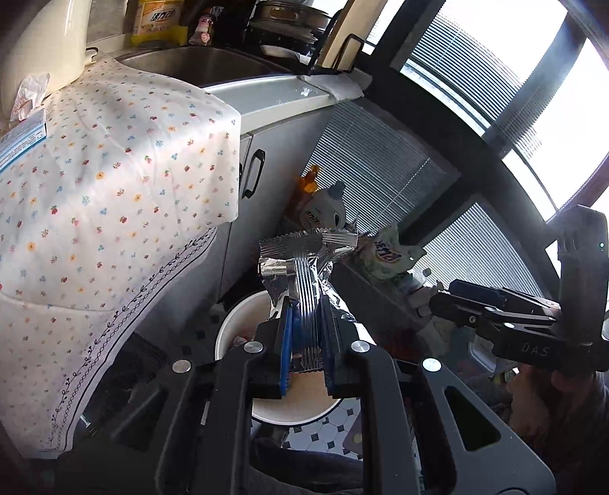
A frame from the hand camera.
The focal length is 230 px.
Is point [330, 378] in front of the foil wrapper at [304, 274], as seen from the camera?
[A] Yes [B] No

A

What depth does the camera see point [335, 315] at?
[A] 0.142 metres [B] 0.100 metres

B

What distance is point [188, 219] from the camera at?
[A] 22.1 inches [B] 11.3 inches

B

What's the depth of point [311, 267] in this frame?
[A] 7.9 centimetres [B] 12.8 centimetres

B

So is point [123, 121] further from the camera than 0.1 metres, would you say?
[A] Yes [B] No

A

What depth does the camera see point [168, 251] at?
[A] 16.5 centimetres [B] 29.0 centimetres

B

